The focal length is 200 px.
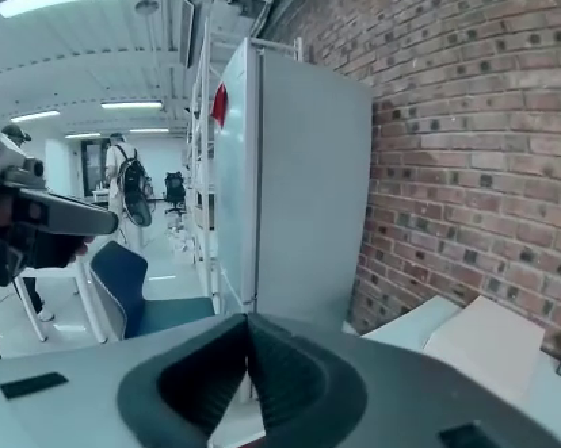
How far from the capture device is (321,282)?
2.703 ft

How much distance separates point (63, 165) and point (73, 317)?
5.063 meters

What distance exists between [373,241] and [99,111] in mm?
5400

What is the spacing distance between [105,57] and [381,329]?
366.4 centimetres

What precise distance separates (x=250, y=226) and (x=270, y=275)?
197mm

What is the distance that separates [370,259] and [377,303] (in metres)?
0.206

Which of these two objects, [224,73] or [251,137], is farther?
[224,73]

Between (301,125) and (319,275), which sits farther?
(319,275)

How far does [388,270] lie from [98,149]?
19.525ft

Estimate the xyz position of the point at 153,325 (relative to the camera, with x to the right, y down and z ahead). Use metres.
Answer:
(-0.563, 0.476, 0.772)

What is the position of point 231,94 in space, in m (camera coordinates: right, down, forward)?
(-0.158, -0.447, 0.612)

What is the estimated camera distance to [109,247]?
689mm

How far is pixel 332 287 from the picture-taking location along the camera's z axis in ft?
2.829

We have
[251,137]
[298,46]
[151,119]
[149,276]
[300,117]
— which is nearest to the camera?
[251,137]

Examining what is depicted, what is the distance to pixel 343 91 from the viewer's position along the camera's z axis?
0.667 meters

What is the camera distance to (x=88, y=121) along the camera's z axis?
3276 millimetres

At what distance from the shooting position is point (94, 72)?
1823mm

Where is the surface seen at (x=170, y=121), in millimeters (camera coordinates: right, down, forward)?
(-2569, -2478, 4086)

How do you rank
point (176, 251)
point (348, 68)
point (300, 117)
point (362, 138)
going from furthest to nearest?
1. point (176, 251)
2. point (348, 68)
3. point (362, 138)
4. point (300, 117)

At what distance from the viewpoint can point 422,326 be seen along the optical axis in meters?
0.494

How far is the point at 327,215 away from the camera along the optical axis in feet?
2.468

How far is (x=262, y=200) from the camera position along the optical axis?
0.620m

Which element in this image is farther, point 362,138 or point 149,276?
point 149,276
